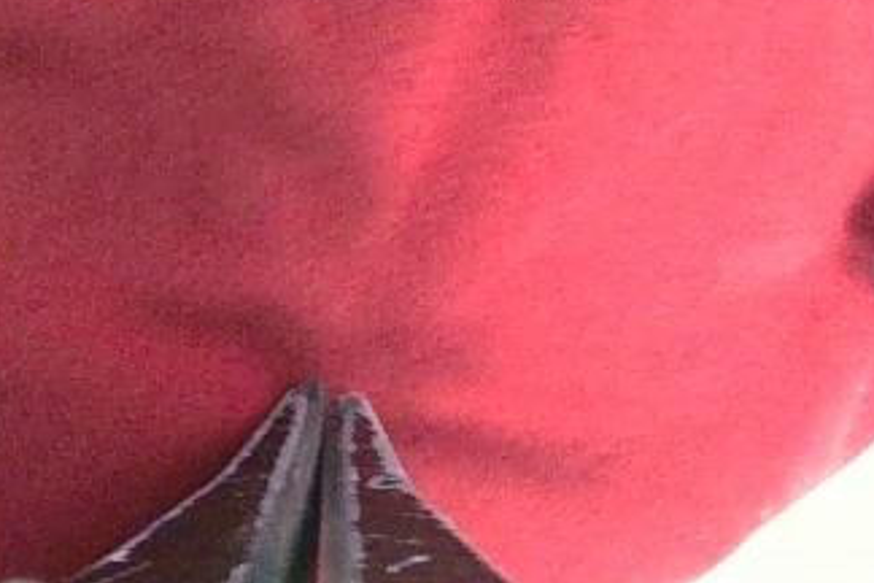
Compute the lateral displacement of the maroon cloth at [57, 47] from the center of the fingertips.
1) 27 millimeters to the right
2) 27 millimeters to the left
2
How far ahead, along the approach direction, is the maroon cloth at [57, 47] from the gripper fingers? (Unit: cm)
1.0 centimeters
